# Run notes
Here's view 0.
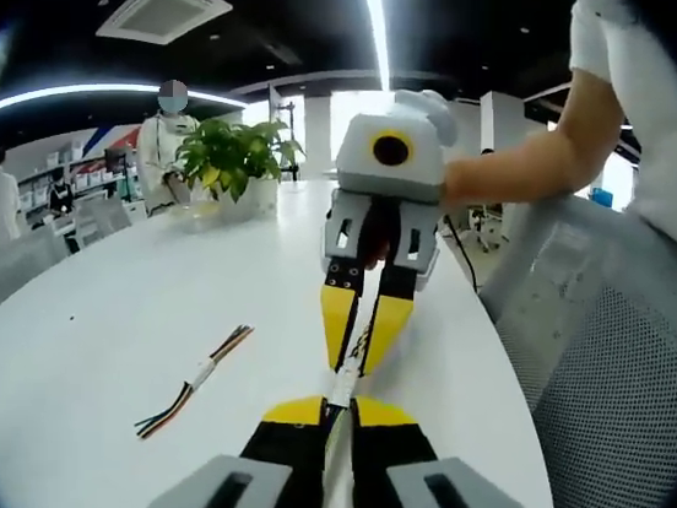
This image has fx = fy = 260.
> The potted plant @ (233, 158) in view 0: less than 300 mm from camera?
nope
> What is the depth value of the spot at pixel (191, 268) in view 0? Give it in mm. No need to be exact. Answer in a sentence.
The spot at pixel (191, 268) in view 0 sits about 412 mm away.
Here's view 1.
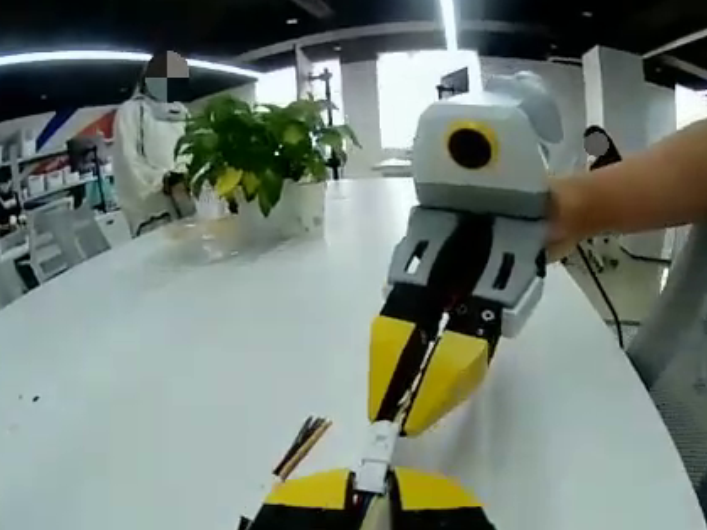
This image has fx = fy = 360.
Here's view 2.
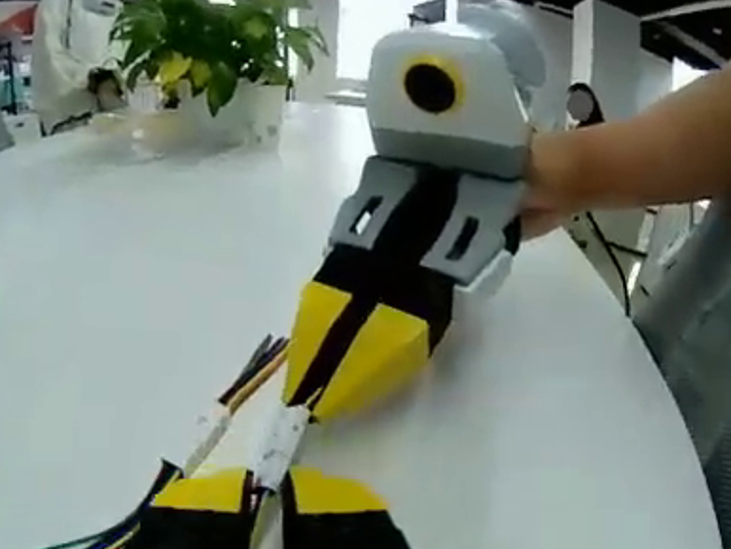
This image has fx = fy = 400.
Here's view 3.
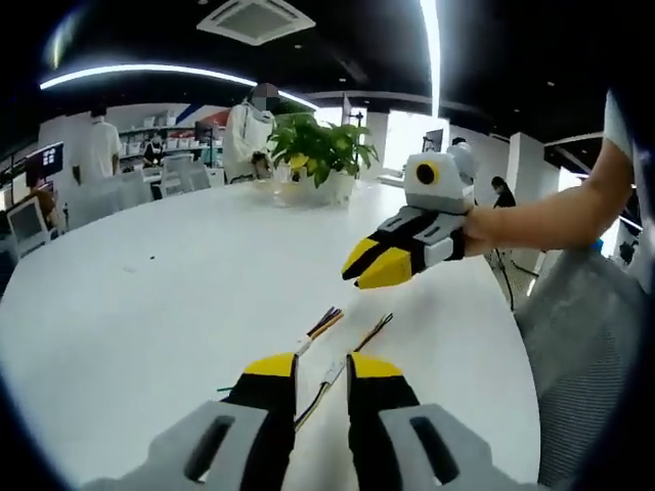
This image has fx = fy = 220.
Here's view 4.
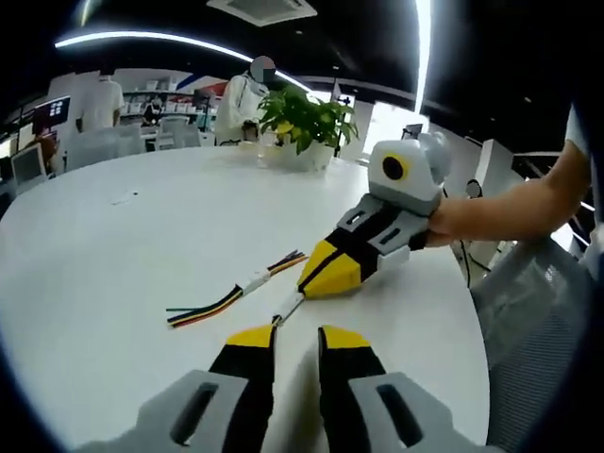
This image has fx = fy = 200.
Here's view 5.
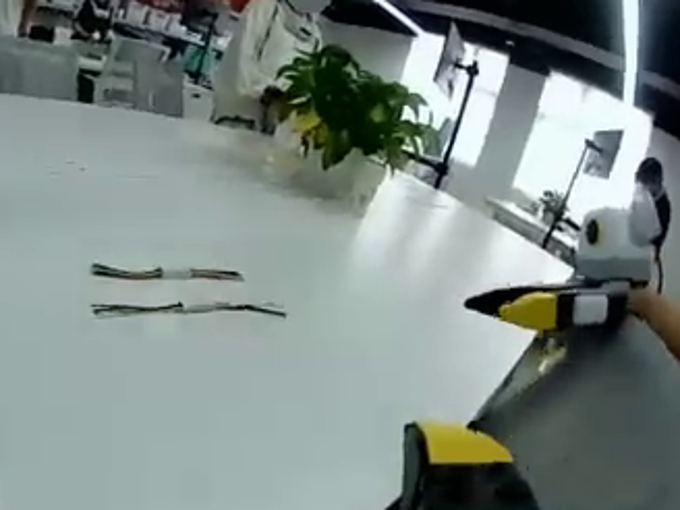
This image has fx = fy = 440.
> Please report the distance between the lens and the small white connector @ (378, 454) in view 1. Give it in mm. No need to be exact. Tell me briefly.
Roughly 119 mm from the viewpoint.
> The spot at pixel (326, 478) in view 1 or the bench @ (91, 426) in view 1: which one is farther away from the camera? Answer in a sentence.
The bench @ (91, 426) in view 1 lies farther out.
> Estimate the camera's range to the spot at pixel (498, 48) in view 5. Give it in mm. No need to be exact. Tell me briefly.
Close to 5298 mm.
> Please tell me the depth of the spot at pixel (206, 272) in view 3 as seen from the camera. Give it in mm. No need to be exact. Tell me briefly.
Looks like 285 mm.
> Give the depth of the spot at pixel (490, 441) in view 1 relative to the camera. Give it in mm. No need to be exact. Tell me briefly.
Maybe 201 mm.
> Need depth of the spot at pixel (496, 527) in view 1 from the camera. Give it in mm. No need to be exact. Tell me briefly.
138 mm from the camera.
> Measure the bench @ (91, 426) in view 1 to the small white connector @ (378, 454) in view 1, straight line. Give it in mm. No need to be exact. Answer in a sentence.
My estimate is 274 mm.
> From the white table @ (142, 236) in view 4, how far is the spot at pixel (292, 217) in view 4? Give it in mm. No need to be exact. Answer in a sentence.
That's roughly 226 mm.
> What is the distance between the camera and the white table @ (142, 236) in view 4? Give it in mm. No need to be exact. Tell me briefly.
Close to 189 mm.
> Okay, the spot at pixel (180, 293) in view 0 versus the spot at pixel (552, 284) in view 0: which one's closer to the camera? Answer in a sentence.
The spot at pixel (552, 284) in view 0 is closest.
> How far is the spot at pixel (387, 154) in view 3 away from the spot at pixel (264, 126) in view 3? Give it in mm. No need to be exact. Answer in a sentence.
It comes to 4391 mm.
